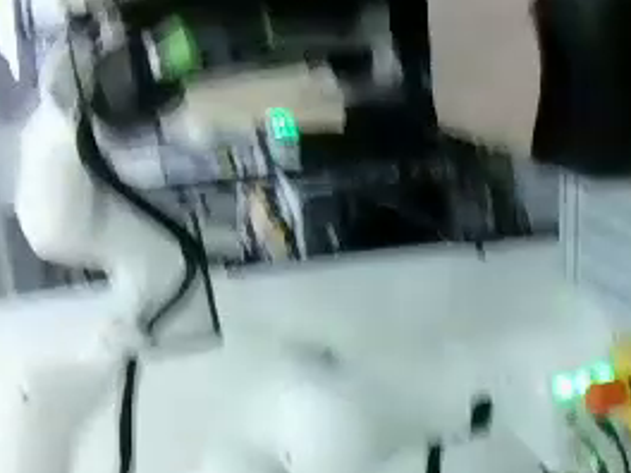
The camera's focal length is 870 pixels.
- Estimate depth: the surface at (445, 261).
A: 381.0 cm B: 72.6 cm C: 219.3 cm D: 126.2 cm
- D
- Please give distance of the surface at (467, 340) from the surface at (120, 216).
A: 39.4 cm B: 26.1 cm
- A
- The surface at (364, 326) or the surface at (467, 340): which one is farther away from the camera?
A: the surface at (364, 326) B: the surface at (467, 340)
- A
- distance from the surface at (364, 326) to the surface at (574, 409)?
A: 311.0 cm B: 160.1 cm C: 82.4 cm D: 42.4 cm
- D
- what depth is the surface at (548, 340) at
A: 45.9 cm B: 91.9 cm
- B
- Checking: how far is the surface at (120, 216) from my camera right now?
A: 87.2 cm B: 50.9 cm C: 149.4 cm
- A
